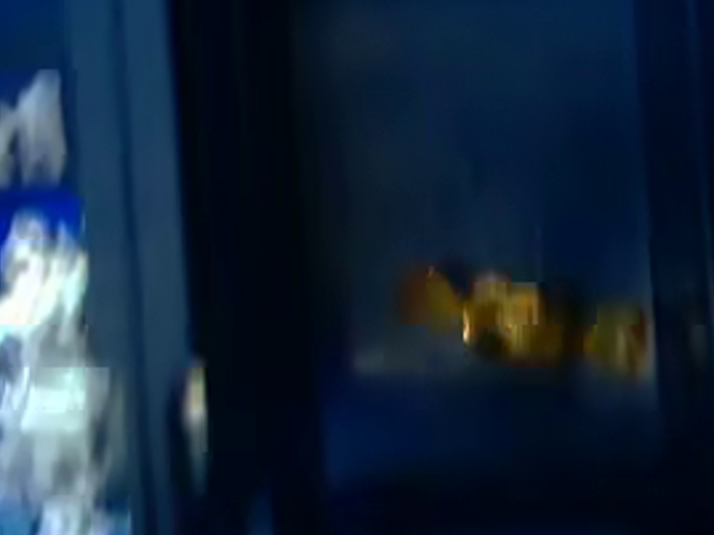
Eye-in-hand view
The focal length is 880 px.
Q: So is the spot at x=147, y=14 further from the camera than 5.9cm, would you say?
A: Yep
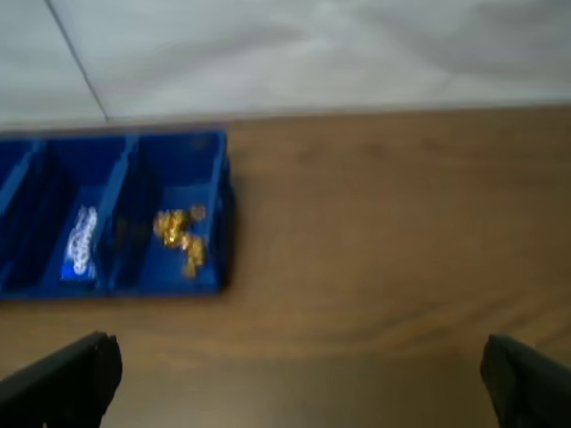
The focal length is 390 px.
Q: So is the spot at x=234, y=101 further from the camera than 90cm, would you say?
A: Nope
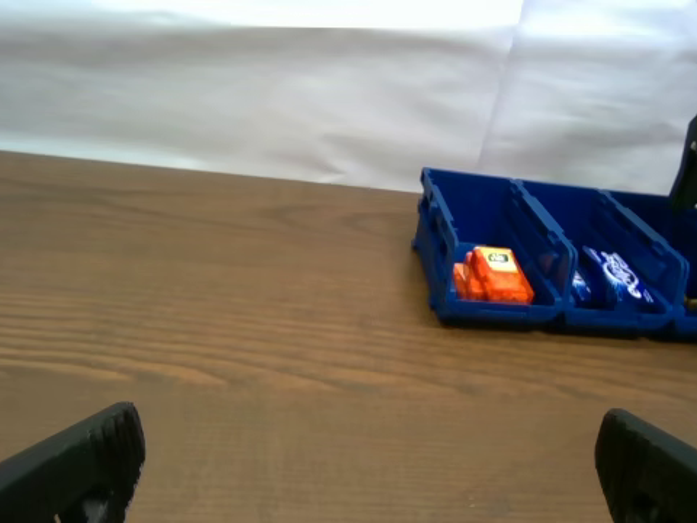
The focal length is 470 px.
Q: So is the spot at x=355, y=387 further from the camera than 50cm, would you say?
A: Nope
